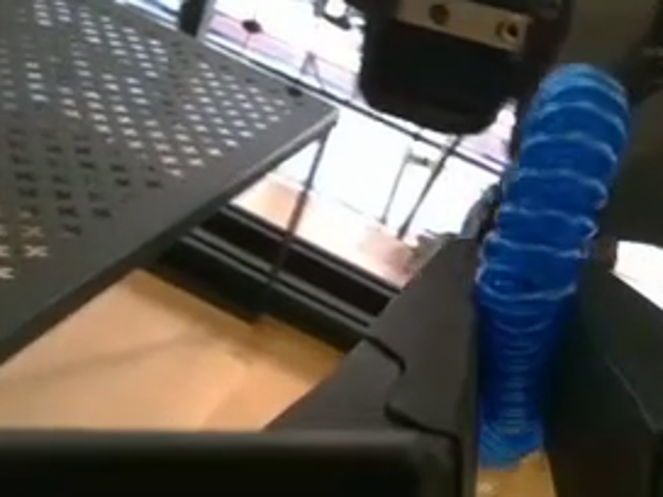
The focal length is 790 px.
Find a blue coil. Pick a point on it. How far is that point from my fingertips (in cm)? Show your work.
Where the fingertips would meet: pixel (502, 277), depth ~ 11.0 cm
Blue coil: pixel (559, 176), depth ~ 8.5 cm
Ahead = object depth - fingertip depth = 8.5 - 11.0 = -2.5 cm
Right of the fingertips ~ 0.4 cm
Down from the fingertips ~ -1.5 cm
Distance = sqrt(ahead**2 + right**2 + down**2) = sqrt((-2.5)**2 + 0.4**2 + (-1.5)**2) = 2.9 cm
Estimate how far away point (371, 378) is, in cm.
6.7
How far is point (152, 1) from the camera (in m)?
2.41
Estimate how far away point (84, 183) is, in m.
0.29
